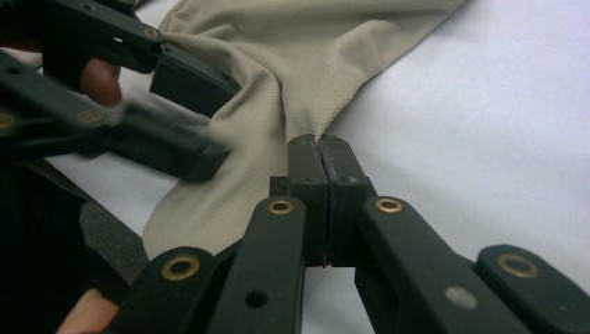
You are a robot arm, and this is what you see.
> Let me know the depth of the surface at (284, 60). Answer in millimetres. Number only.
168
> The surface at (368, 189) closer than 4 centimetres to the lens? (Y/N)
N
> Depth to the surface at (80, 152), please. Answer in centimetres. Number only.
9.7
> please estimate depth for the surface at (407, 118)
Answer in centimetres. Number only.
14.0
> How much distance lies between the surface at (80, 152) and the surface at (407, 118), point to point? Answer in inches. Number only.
5.1
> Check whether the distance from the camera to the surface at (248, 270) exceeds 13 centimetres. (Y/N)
N
